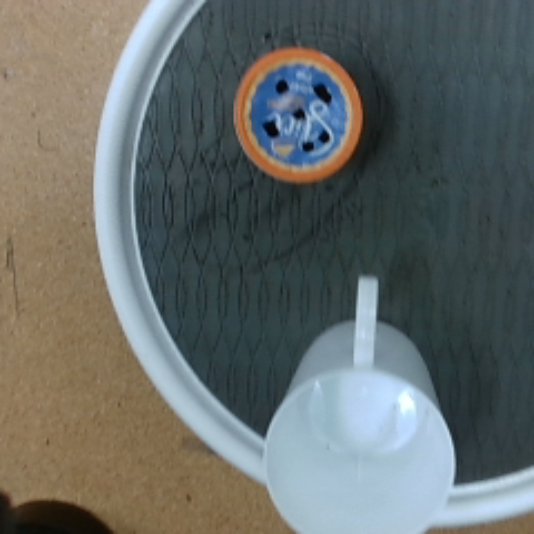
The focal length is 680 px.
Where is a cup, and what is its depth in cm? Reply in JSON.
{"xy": [361, 457], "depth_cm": 32.4}
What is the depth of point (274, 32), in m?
0.30
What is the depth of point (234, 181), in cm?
32.0
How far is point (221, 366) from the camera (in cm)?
33.8
